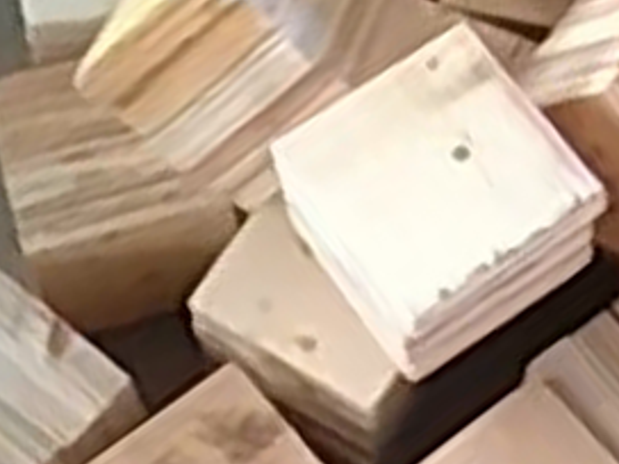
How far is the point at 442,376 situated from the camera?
2.452 ft

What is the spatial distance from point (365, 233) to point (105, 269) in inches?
6.87

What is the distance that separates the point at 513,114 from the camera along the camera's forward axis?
0.687 meters

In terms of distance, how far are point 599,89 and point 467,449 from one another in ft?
0.513

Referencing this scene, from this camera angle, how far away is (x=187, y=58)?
2.407ft

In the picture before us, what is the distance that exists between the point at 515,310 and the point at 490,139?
0.288ft

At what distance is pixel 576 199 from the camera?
670 mm

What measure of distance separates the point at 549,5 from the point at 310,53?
0.160 metres

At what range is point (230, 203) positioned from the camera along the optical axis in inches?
30.54

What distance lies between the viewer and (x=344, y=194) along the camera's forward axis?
2.193ft

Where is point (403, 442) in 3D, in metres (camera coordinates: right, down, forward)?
(0.039, 0.088, 0.748)

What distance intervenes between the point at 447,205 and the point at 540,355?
11.4 cm

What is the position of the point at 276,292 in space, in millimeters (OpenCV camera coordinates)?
(-14, 25, 758)

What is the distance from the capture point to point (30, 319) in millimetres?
758

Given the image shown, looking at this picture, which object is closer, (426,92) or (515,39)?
(426,92)

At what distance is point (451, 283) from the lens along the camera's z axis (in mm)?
659

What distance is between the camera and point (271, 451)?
2.403ft

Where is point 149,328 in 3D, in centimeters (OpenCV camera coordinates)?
(-7.5, 4.6, 85.5)

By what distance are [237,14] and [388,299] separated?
0.136 metres
